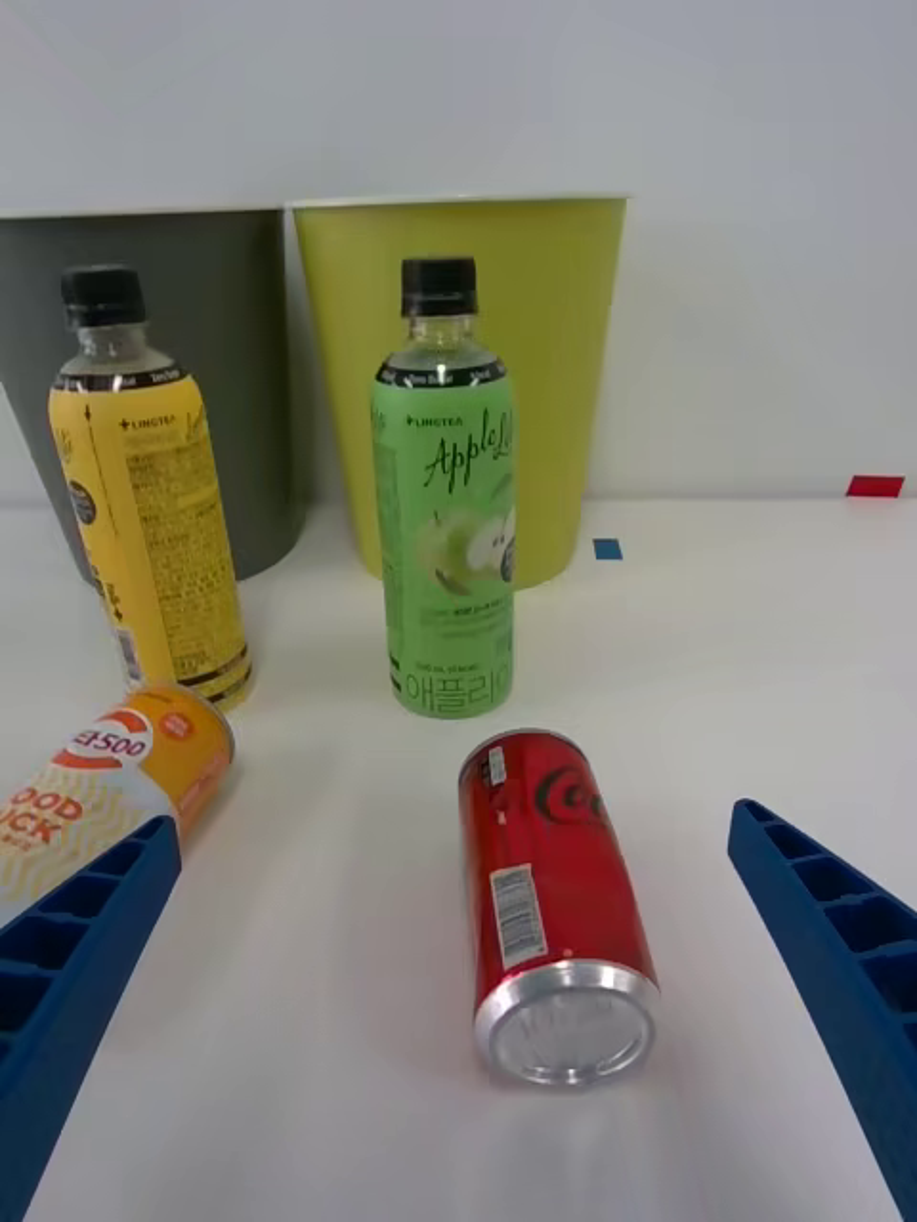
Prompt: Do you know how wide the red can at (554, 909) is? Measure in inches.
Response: 2 inches.

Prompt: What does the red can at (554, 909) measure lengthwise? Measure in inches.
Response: 4 inches.

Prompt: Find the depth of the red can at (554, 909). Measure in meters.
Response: 0.20 meters.

